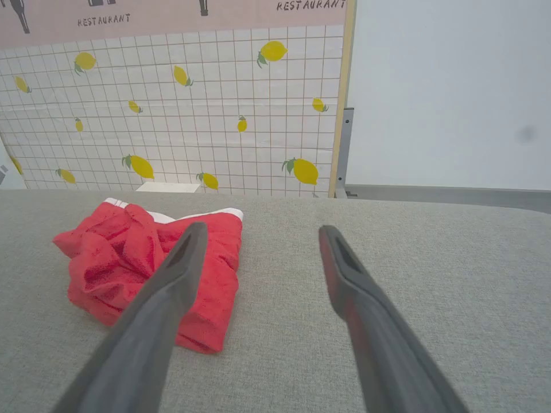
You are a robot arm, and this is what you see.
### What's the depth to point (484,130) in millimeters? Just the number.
1002

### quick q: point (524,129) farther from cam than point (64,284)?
Yes.

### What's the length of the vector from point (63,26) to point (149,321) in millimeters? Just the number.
1120

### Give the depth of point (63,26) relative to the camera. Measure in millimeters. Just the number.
790

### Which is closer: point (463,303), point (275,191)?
point (463,303)

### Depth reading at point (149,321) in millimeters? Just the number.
64

